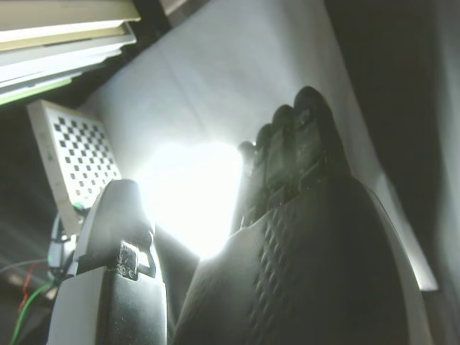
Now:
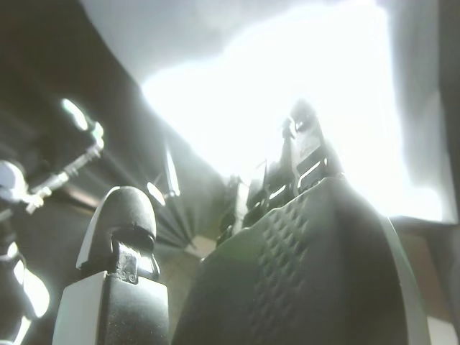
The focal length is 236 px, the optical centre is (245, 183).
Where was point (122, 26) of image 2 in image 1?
[114, 144]
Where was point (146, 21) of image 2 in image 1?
[134, 140]
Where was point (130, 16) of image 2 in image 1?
[121, 138]
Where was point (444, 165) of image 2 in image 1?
[407, 234]
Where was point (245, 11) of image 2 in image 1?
[212, 133]
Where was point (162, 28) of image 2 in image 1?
[148, 145]
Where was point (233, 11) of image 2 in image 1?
[203, 133]
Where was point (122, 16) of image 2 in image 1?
[114, 137]
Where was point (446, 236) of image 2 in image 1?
[432, 302]
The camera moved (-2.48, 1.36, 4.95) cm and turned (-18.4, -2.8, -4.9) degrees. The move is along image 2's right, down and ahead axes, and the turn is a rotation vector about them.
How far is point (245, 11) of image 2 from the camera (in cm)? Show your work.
In image 1: (212, 133)
Lens distortion: small
Without the rotation = (212, 133) rotated by (18.4, 2.8, 4.9) degrees = (229, 43)
Shift in y = 43 − 11 = 32 px
Pixels from centre = 43 − 183 = -140 px
Depth = (focal length × move down − pixels from centre × move ahead) ÷ shift = (236 × 1.36 − (-140) × 4.95) ÷ 32 = (320.96 − (-693)) ÷ 32 = 1013.96 ÷ 32 = 31.7 cm
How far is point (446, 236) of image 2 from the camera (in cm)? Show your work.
In image 1: (432, 302)
Lens distortion: small
Without the rotation = (432, 302) rotated by (18.4, 2.8, 4.9) degrees = (422, 235)
Shift in x = 422 − 446 = -24 px
Pixels from centre = 422 − 245 = 177 px
Depth = (focal length × move right − pixels from centre × move ahead) ÷ shift = (236 × (-2.48) − 177 × 4.95) ÷ (-24) = (-585.28 − 876.15) ÷ (-24) = -1461.43 ÷ (-24) = 60.9 cm
